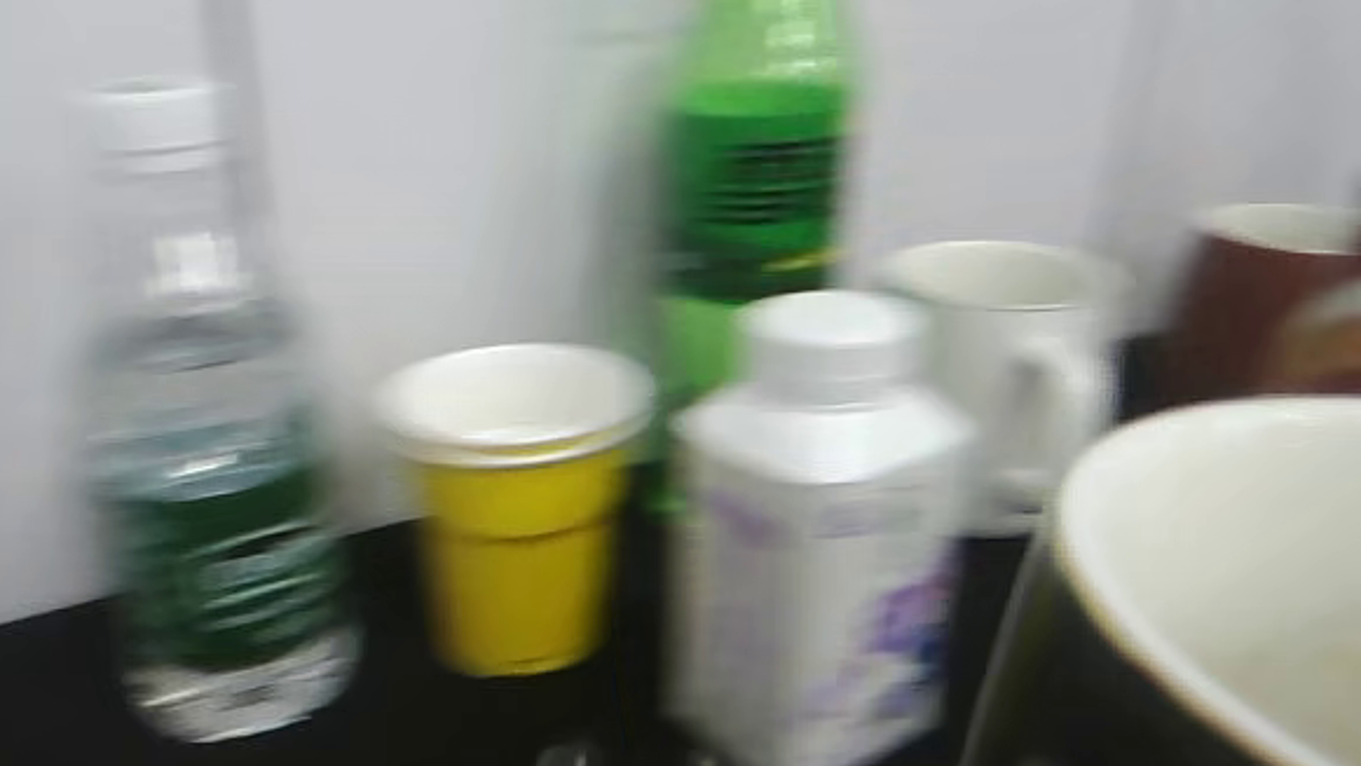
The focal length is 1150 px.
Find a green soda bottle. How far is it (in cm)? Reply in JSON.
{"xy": [764, 87], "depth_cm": 34.8}
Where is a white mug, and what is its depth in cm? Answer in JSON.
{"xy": [1003, 380], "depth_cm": 39.3}
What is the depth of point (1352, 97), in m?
0.607
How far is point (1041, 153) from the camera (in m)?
0.518
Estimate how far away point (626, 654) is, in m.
0.355
